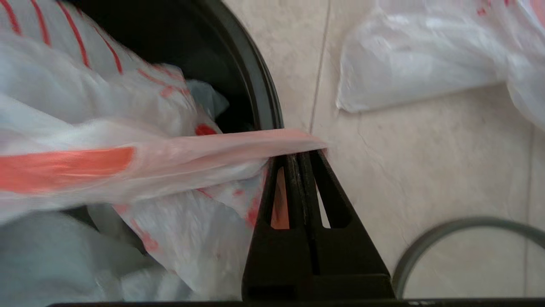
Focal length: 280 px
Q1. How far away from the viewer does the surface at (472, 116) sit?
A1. approximately 15.2 inches

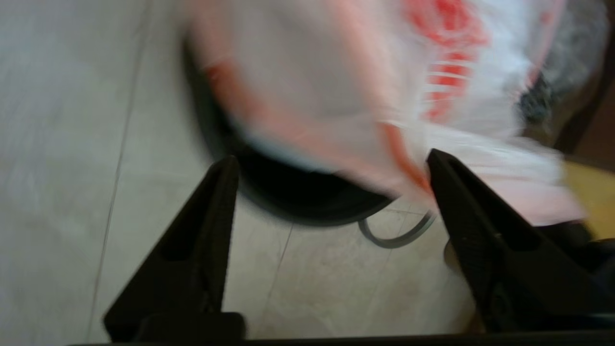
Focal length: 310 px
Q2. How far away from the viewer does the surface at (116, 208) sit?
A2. approximately 18.1 inches

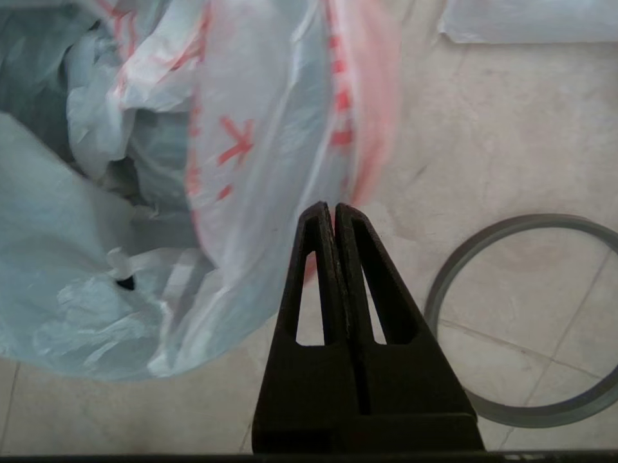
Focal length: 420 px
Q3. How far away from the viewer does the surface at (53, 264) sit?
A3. approximately 8.6 inches

